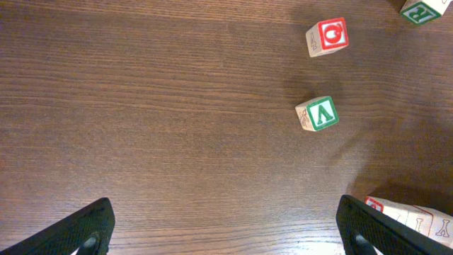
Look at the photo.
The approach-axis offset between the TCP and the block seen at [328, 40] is one hundred eighty-five millimetres.
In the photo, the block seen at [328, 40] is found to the right of the gripper.
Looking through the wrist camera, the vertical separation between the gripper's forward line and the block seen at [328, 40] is fifty millimetres up.
